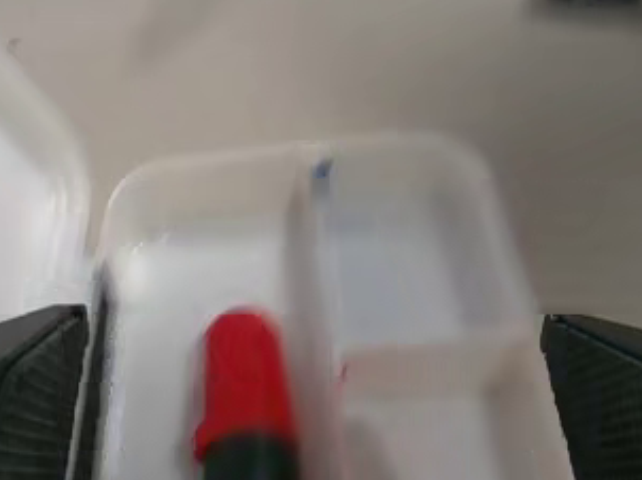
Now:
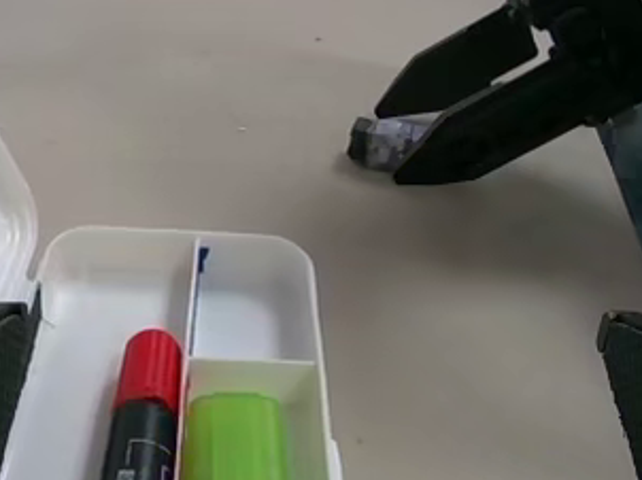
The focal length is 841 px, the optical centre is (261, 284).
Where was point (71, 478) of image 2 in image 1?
out of view
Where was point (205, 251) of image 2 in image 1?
[325, 169]
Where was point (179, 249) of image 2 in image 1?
[288, 174]
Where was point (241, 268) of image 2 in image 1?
[382, 186]
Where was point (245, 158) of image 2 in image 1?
[354, 24]
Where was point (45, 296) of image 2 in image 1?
[116, 272]
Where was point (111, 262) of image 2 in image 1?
[199, 206]
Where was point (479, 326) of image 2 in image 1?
out of view
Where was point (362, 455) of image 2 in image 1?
hidden
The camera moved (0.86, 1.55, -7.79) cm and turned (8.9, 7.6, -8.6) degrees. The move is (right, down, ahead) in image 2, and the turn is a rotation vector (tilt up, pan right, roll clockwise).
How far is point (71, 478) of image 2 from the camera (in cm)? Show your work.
In image 1: out of view, so can't triangulate
Depth by eye: about 21.7 cm
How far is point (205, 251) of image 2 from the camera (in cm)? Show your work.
In image 1: (325, 169)
Lens distortion: small
Corrected for the turn = (325, 169) rotated by (-8.9, -7.6, 8.6) degrees = (220, 303)
Shift in y = 303 - 251 = 52 px
Pixels from centre = 303 - 284 = 19 px
Depth = (focal length * move down - pixels from centre * move ahead) / shift = (841 * 1.55 - 19 * (-7.79)) / 52 = (1303.55 - (-148.01)) / 52 = 1451.56 / 52 = 27.9 cm
